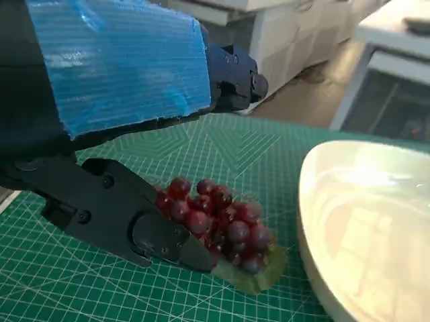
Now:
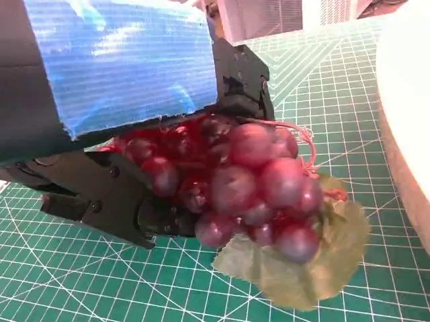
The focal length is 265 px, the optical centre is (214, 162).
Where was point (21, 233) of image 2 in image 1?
[50, 234]
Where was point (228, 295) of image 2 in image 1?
[211, 286]
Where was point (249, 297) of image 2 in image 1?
[222, 288]
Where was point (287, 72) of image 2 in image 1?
[246, 149]
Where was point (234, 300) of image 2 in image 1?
[215, 289]
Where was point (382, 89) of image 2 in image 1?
[301, 197]
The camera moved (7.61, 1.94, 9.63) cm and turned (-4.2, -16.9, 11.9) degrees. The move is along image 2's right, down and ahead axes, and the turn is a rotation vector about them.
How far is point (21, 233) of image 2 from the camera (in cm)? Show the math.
Same point in image 1: (50, 234)
Lens distortion: small
With the camera's turn undone = (50, 234) rotated by (4.2, 16.9, -11.9) degrees = (159, 227)
Parallax in x = 159 - 21 = 138 px
Pixels from centre = 159 - 214 = -55 px
Depth = (focal length * move right - pixels from centre * move ahead) / parallax = (265 * 7.61 - (-55) * 9.63) / 138 = (2016.65 - (-529.65)) / 138 = 2546.3 / 138 = 18.5 cm
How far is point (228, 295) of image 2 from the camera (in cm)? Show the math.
Same point in image 1: (211, 286)
Lens distortion: small
With the camera's turn undone = (211, 286) rotated by (4.2, 16.9, -11.9) degrees = (314, 259)
Parallax in x = 314 - 228 = 86 px
Pixels from centre = 314 - 214 = 100 px
Depth = (focal length * move right - pixels from centre * move ahead) / parallax = (265 * 7.61 - 100 * 9.63) / 86 = (2016.65 - 963) / 86 = 1053.65 / 86 = 12.3 cm
